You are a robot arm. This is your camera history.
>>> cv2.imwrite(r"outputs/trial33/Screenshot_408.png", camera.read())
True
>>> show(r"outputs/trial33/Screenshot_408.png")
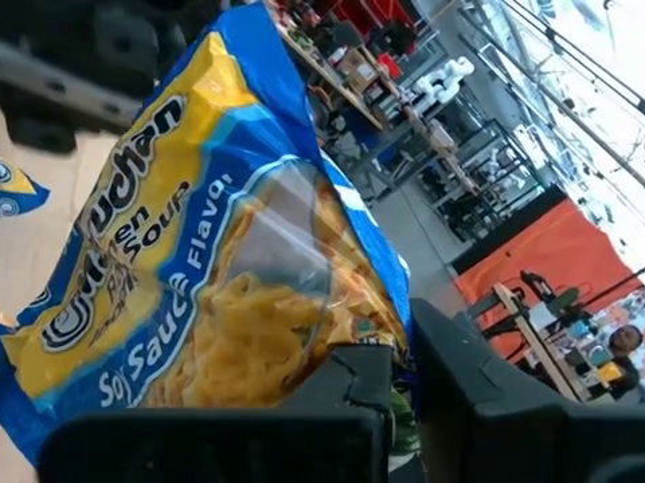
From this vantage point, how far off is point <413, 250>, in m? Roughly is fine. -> 4.5
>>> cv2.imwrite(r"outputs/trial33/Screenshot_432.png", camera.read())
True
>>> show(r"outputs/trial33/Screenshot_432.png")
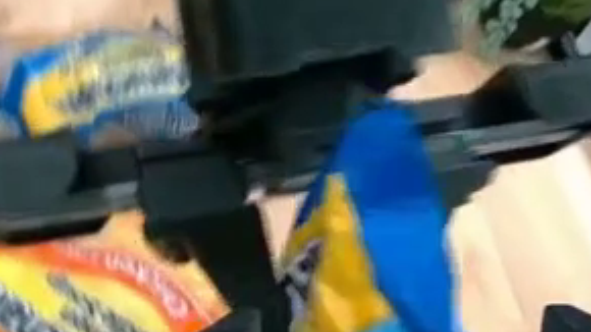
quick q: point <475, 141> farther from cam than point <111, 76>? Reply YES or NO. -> NO
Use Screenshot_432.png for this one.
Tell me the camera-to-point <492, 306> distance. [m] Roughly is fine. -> 0.4
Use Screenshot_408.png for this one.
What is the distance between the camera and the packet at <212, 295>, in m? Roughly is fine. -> 0.1
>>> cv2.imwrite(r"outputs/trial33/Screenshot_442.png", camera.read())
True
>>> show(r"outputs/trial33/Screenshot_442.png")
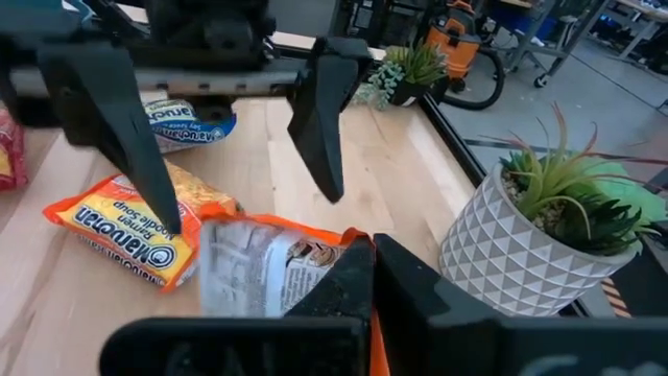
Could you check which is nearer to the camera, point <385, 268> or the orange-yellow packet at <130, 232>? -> point <385, 268>
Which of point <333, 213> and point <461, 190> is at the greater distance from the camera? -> point <461, 190>
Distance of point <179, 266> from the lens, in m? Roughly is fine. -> 0.3
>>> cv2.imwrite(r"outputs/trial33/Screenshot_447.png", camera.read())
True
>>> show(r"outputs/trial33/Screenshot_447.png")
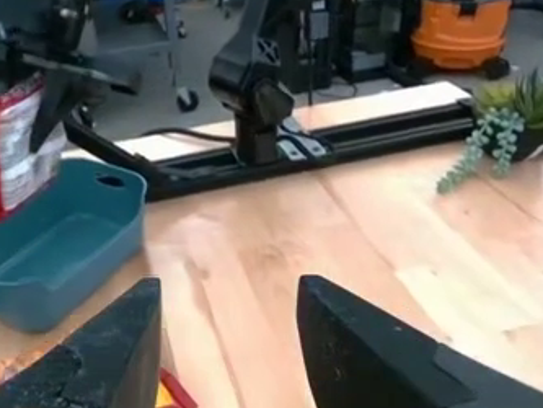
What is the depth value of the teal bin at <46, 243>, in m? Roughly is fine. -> 0.6
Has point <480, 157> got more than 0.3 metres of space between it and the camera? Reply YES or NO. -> YES
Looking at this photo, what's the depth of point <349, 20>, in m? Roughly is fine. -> 3.0
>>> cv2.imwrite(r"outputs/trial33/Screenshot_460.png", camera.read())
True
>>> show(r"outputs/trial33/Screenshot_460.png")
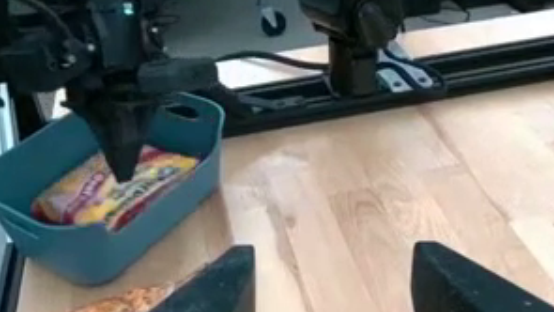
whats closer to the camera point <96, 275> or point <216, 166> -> point <96, 275>
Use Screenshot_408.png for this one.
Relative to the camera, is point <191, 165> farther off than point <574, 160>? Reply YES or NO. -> NO
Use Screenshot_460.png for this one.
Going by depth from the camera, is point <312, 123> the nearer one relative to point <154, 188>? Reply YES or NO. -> NO
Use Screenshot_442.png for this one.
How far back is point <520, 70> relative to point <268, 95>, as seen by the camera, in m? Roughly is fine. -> 3.5
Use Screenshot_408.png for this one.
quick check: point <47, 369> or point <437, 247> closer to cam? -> point <47, 369>
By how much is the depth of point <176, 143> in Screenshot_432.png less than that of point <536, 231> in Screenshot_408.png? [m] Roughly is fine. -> 4.1
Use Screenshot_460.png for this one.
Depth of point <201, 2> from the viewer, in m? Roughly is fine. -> 3.3
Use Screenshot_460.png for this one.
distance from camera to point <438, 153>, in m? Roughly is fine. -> 0.6
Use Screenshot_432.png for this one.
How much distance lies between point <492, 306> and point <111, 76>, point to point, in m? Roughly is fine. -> 0.3
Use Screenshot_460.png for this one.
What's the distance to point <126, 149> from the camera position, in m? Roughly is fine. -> 0.5
